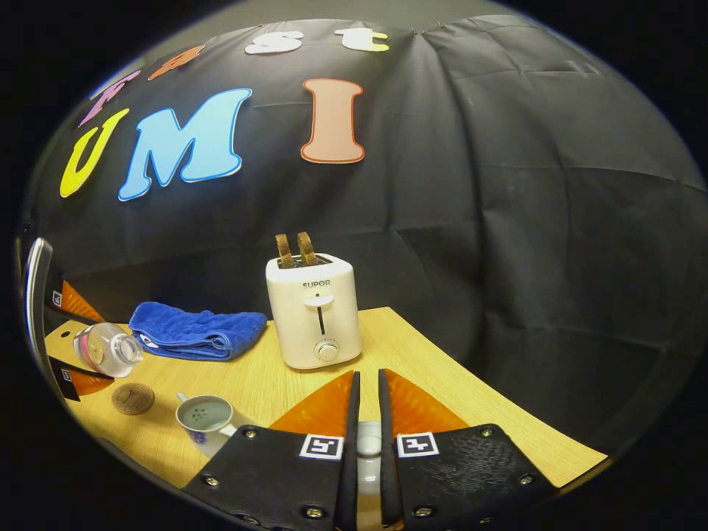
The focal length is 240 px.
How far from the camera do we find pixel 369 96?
20.38 inches

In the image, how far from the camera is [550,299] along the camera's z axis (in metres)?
0.341

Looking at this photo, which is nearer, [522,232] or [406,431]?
[406,431]

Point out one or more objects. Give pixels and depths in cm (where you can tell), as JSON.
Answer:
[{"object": "bottle", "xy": [107, 348]}, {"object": "folded blue towel", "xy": [199, 332], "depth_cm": 38.0}, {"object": "white toaster", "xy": [313, 310], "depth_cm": 30.5}, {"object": "teapot lid", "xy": [369, 441]}, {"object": "round brown coaster", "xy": [133, 398]}, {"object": "wooden table", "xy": [453, 398], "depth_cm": 22.0}]

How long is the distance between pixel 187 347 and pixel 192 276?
197 millimetres

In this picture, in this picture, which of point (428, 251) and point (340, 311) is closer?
point (340, 311)

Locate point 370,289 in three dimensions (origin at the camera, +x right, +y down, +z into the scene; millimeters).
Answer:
(43, 70, 608)

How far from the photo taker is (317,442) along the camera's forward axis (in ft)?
0.197

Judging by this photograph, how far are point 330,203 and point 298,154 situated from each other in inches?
6.23

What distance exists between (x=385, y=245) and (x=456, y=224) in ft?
0.618

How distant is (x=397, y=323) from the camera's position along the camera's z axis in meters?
0.486

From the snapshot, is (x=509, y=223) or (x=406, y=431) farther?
(x=509, y=223)

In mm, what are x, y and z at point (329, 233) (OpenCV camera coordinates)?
(-59, -86, 555)

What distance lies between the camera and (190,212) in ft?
1.377

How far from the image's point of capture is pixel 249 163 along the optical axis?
0.448 metres

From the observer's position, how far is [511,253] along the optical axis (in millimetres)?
407

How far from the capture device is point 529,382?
34.9 cm

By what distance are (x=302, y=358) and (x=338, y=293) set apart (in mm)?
120
